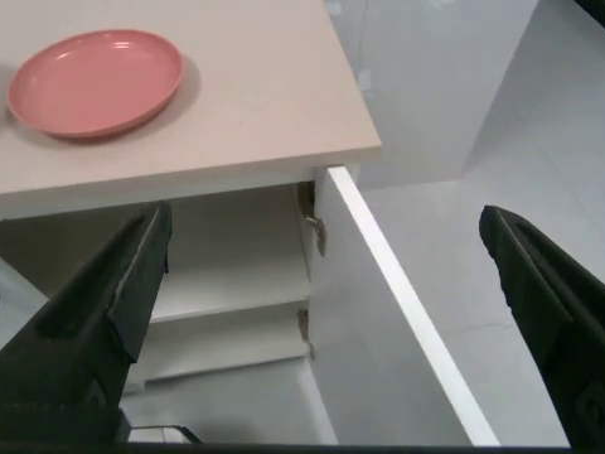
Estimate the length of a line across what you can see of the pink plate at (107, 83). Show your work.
Physical size ≈ 16.7 cm
Edges: (10, 83), (178, 83)
Apparent size = 178 − 10 = 168 px
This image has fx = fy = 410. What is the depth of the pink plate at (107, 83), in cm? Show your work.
Distance = focal length × physical size ÷ apparent size = 410 × 16.7 ÷ 168 = 40.8 cm
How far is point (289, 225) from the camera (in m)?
0.759
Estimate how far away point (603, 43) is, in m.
1.623
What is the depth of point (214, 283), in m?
0.713
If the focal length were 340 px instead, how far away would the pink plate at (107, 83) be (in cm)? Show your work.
Distance = focal length × physical size ÷ apparent size = 340 × 16.7 ÷ 168 = 33.8 cm
